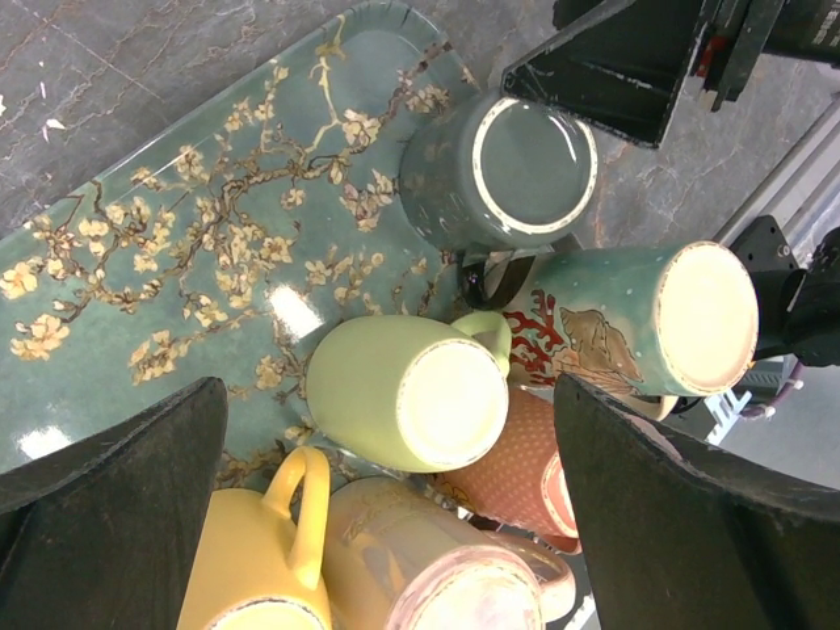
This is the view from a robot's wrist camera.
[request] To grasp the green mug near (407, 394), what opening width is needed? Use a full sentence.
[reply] The width across the green mug near (407, 394) works out to 7.1 centimeters.
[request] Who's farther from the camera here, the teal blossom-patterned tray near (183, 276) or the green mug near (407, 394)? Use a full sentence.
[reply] Comparing the green mug near (407, 394) and the teal blossom-patterned tray near (183, 276), the more distant object is the teal blossom-patterned tray.
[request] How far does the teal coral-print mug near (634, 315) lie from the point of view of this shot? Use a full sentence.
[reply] The teal coral-print mug near (634, 315) appears at a camera distance of 26.2 centimeters.
